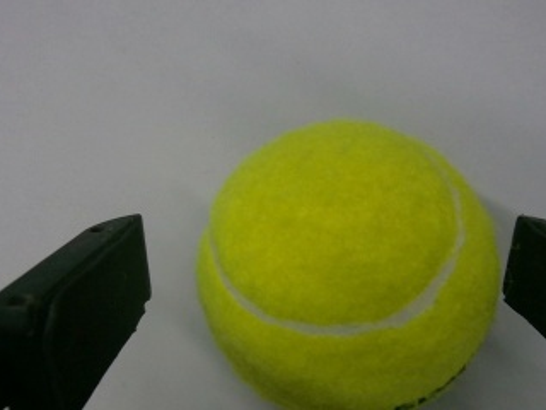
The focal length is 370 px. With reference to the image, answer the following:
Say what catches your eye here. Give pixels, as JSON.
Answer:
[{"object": "tennis ball", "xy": [348, 263]}]

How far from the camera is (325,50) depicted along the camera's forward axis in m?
0.15

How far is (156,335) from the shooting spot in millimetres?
121

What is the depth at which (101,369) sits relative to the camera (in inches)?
2.78

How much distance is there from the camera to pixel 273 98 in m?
0.14

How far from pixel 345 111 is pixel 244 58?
0.158 ft

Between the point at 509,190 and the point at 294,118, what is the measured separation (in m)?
0.08

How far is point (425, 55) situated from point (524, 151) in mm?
51

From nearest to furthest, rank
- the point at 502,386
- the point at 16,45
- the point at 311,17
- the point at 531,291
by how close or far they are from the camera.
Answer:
the point at 531,291 → the point at 502,386 → the point at 311,17 → the point at 16,45

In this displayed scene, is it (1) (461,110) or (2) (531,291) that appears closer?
(2) (531,291)

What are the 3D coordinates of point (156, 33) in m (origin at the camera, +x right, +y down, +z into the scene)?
(-0.051, -0.075, 0.164)

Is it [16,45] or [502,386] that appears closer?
[502,386]

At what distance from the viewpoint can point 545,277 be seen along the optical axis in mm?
75

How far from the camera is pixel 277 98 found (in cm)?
14.3

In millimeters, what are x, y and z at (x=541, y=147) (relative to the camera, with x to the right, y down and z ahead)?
(93, -20, 122)

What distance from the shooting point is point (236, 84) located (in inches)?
5.84

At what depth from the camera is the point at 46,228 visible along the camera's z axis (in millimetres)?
140

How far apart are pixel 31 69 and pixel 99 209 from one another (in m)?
0.08
